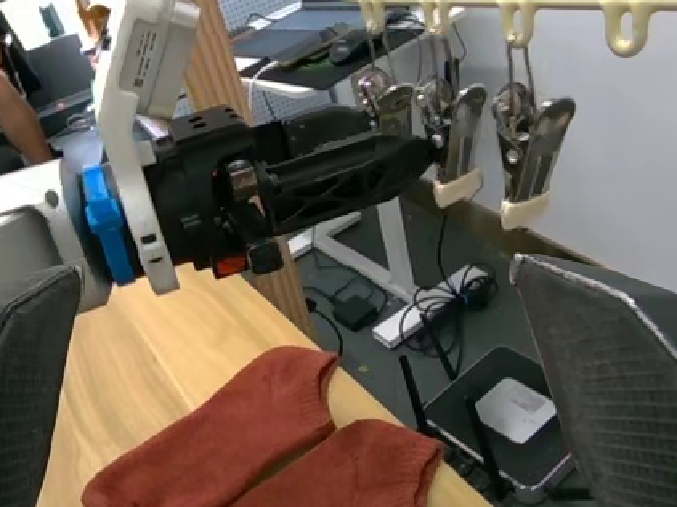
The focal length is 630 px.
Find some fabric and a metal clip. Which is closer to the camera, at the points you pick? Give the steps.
Fabric: pixel (183, 475), depth ≈ 40.6 cm
Metal clip: pixel (531, 130), depth ≈ 22.0 cm
Comparison: 22.0 < 40.6
Answer: metal clip
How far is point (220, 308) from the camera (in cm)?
56.8
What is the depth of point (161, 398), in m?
0.490
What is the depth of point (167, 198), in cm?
23.6
